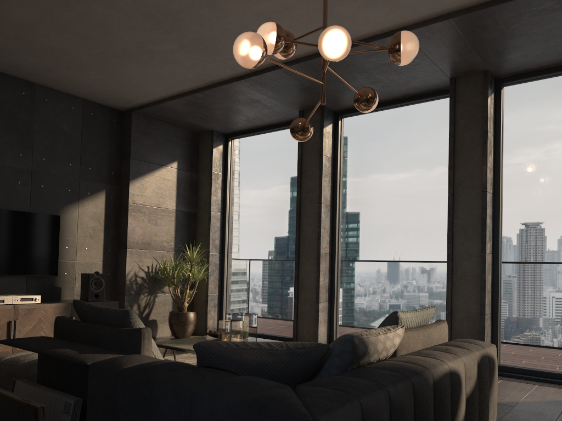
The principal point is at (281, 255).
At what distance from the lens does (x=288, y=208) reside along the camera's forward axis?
21.5ft

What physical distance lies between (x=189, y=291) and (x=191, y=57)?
3.48 metres

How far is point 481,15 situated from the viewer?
3774 millimetres

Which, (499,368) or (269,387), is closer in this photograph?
(269,387)

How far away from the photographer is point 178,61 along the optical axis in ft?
16.1

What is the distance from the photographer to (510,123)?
4907 millimetres

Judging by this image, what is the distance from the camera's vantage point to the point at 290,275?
6509 millimetres

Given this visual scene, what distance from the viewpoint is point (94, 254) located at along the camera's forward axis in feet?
20.2

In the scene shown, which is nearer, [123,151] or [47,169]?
[47,169]

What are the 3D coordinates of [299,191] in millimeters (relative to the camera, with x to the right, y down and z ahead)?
(232, -805, 6107)

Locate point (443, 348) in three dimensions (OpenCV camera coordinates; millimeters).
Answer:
(827, 477, 2472)

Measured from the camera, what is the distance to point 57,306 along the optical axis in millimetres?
5249

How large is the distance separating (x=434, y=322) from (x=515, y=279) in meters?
2.32

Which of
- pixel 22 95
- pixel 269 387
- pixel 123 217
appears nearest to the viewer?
pixel 269 387

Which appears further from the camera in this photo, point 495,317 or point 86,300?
point 86,300

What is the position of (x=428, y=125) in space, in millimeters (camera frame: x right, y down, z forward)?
(1656, -1453, 5425)

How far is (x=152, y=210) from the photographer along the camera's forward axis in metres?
6.64

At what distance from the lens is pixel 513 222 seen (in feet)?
15.9

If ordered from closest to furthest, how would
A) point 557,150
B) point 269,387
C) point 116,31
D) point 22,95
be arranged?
point 269,387 < point 116,31 < point 557,150 < point 22,95

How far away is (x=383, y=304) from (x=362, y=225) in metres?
0.98

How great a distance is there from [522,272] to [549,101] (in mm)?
1680

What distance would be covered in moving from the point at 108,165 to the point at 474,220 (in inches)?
178

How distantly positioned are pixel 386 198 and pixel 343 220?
0.62 meters
